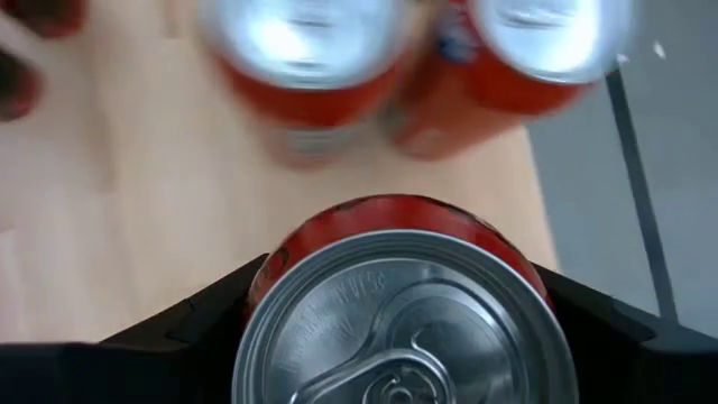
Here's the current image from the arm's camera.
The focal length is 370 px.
Say whether the red can located at (53, 17) is left of the gripper. -> yes
What forward distance along the gripper's axis separates the fingertips from the red can located at (53, 17)? -> approx. 25.7 centimetres
What is the vertical displacement of the red can located at (53, 17) from the gripper axis in the end effector's frame? -> up: 9.7 centimetres
